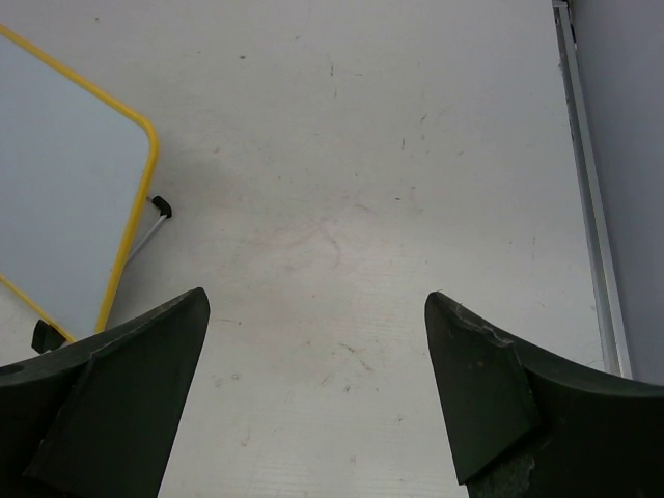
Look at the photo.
sideways offset of the yellow strip at 132,223 from fingertips: Left by 143 millimetres
gripper advance to level with the yellow strip at 132,223: 125 millimetres
